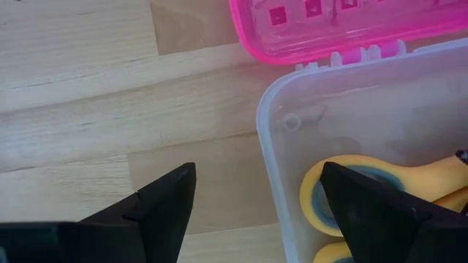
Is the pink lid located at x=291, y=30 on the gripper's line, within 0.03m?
No.
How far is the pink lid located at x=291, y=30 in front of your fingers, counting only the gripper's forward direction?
About 0.02m.
